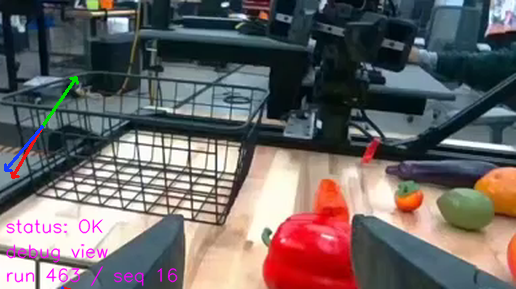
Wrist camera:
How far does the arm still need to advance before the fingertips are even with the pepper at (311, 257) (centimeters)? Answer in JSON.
{"estimate_cm": 19.5}
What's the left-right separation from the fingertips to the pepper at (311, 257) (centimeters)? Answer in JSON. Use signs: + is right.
{"right_cm": 5.2}
